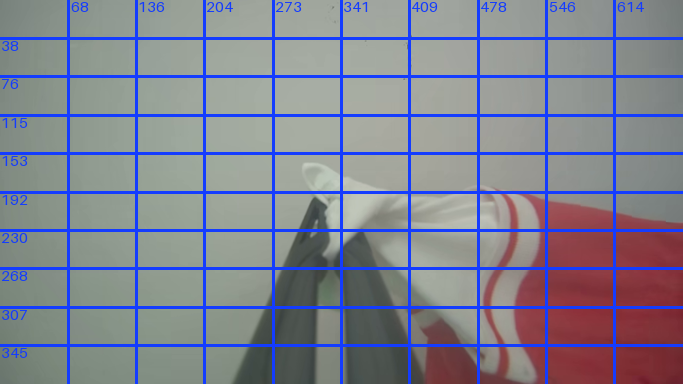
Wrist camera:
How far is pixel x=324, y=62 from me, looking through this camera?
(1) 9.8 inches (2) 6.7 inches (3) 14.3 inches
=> 3
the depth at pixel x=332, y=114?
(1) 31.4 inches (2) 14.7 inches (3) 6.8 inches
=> 2
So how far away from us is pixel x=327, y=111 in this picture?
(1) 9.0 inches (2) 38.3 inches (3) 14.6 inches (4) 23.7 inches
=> 3
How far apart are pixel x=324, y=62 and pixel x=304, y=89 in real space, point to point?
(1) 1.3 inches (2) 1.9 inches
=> 2
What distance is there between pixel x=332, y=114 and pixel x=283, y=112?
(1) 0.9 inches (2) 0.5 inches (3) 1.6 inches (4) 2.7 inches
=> 4
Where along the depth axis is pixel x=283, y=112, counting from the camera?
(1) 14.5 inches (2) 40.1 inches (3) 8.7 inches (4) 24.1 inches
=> 1
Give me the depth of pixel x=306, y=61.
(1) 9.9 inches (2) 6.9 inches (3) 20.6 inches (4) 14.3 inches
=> 4
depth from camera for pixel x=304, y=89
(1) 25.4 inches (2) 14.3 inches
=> 2
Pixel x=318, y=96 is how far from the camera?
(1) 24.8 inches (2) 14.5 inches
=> 2
